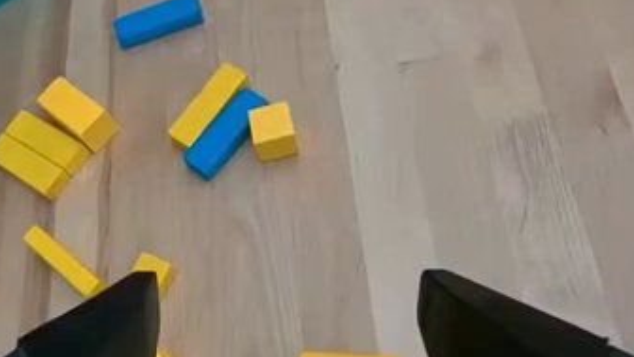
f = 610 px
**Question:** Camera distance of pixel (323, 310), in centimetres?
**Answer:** 40.8

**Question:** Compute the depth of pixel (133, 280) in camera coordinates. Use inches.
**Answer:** 3.8

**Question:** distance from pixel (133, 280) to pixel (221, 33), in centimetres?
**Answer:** 44.6

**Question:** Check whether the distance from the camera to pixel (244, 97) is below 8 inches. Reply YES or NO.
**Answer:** NO

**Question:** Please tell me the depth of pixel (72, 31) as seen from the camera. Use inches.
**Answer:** 21.3

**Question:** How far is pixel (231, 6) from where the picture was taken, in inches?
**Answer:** 20.8

